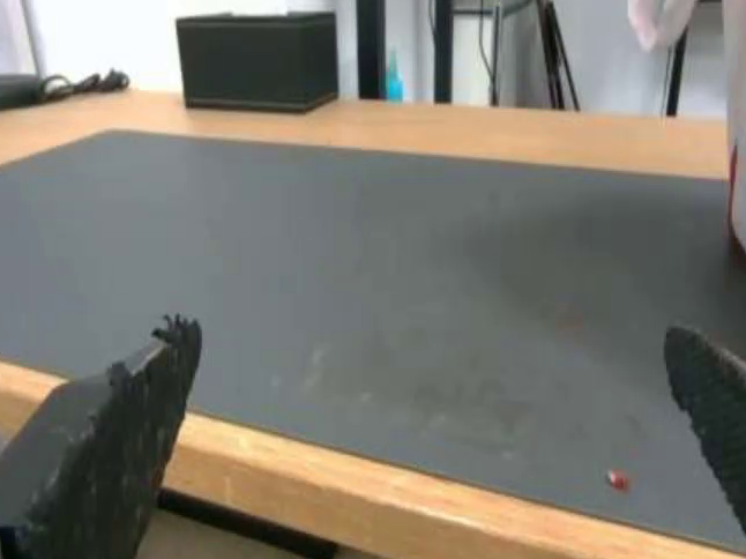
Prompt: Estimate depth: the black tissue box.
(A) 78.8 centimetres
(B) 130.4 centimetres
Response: (A) 78.8 centimetres

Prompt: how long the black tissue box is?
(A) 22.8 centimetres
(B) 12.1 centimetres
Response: (A) 22.8 centimetres

